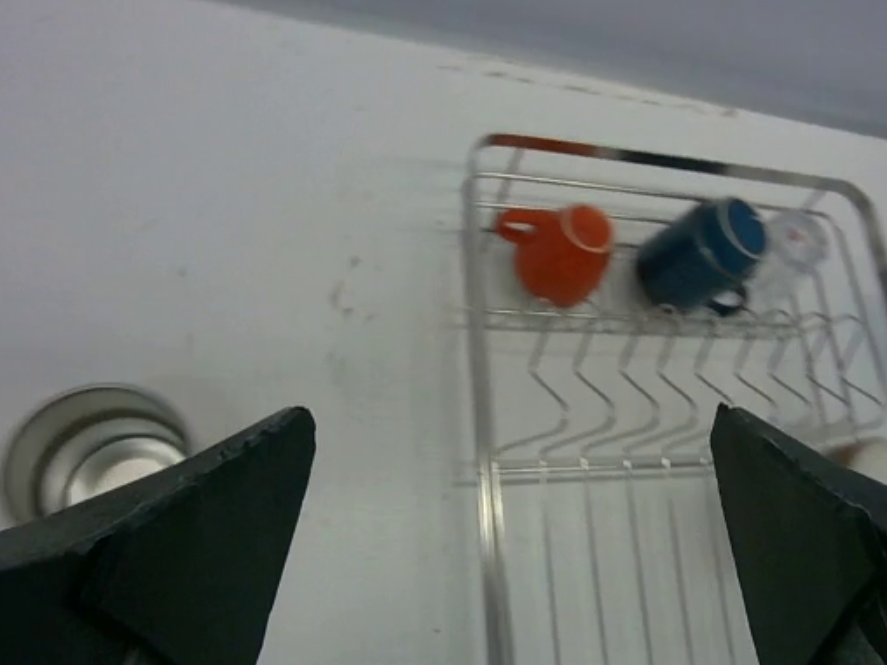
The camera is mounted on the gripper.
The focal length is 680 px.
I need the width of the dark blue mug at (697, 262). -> About 8.7cm.
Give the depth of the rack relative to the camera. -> About 43.6cm.
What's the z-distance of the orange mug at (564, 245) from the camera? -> About 43.7cm.
